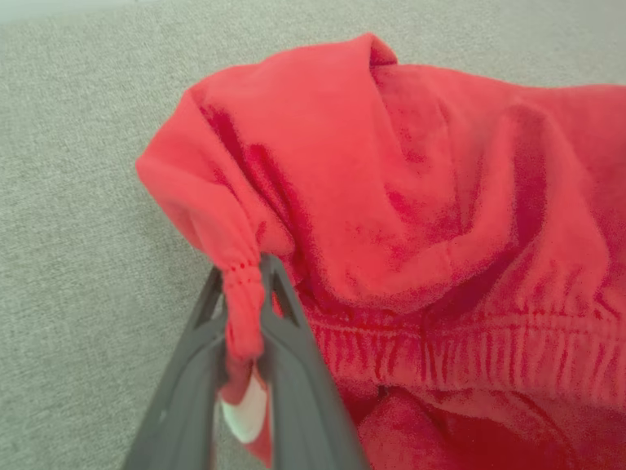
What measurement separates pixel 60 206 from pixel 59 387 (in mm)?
82

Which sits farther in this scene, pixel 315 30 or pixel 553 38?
pixel 553 38

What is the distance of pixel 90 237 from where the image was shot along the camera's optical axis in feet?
0.535

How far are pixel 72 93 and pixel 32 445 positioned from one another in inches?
6.98

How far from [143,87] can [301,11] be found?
0.143 metres

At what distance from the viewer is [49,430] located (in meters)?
0.125

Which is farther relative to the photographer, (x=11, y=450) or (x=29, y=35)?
(x=29, y=35)

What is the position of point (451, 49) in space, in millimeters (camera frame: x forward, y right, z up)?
(315, 99, 135)

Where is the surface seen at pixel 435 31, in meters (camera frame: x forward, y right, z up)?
(0.324, 0.090, 0.153)

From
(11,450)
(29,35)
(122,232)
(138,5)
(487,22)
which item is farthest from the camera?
(487,22)

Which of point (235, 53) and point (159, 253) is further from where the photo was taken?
point (235, 53)

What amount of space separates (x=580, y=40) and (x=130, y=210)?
0.400 metres

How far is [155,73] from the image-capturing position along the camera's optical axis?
22.6 cm

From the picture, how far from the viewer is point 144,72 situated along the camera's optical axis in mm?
224

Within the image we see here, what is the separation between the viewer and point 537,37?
0.358m

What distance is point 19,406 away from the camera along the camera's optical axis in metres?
0.125

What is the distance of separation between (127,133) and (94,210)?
0.166 ft

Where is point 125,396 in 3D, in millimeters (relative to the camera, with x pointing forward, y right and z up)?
(139, -72, -63)

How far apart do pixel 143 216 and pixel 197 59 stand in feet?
0.394

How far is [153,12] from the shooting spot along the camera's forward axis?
0.259 m

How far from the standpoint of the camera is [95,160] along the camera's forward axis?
183mm

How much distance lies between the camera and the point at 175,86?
0.735 ft

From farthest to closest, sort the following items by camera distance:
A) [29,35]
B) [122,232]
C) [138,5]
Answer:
[138,5] → [29,35] → [122,232]
